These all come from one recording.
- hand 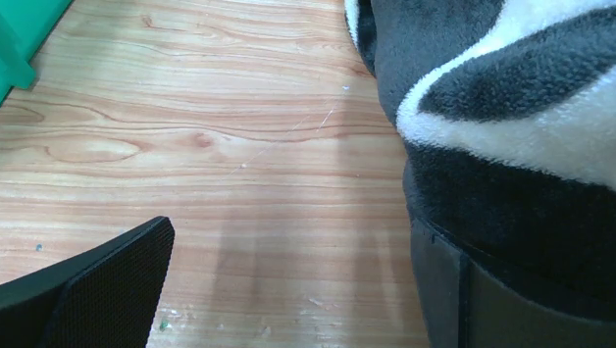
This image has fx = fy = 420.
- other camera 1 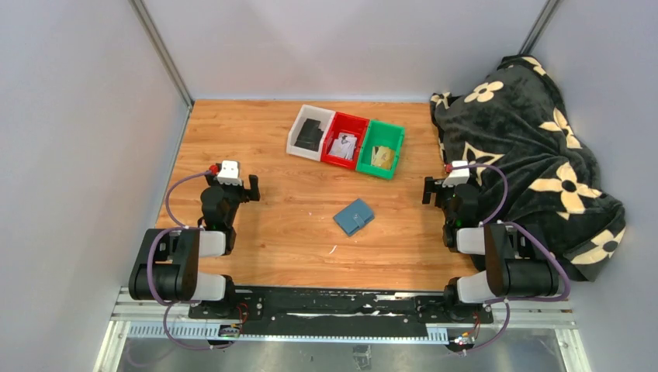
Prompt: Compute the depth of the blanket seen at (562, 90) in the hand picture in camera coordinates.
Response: 8.3 centimetres

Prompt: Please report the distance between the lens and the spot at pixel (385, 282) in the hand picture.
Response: 19.3 centimetres

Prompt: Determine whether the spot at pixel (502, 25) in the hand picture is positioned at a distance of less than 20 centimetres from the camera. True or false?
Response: true

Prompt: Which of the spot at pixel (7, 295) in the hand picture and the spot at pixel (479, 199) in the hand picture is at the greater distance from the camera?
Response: the spot at pixel (479, 199) in the hand picture

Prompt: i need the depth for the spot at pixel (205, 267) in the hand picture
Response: 18.8 centimetres

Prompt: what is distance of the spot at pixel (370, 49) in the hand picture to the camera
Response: 23.2 centimetres

